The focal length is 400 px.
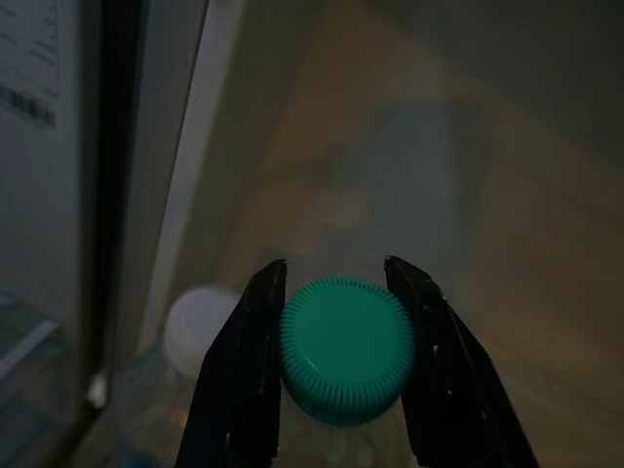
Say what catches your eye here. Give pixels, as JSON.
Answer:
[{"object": "water bottle", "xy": [343, 349]}, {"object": "white-capped bottle", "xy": [200, 327]}]

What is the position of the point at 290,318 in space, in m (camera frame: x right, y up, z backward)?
(-0.005, -0.017, -0.081)

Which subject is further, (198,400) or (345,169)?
(345,169)

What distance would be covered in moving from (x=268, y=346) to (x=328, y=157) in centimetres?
15.9

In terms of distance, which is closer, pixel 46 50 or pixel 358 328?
pixel 358 328

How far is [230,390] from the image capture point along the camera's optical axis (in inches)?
2.64

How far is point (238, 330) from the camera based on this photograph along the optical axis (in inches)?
3.04

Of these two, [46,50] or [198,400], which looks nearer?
[198,400]

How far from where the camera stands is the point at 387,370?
0.07 meters

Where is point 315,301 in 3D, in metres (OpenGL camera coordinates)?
(0.000, -0.015, -0.084)

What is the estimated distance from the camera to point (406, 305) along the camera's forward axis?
0.295 feet

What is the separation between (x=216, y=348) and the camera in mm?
74

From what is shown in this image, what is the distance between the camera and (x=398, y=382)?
0.244ft

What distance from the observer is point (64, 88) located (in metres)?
0.17

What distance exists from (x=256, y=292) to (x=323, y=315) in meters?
0.02

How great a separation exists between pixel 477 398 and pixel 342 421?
0.080ft

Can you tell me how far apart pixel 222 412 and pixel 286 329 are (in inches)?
0.81

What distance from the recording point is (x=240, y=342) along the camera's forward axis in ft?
0.24
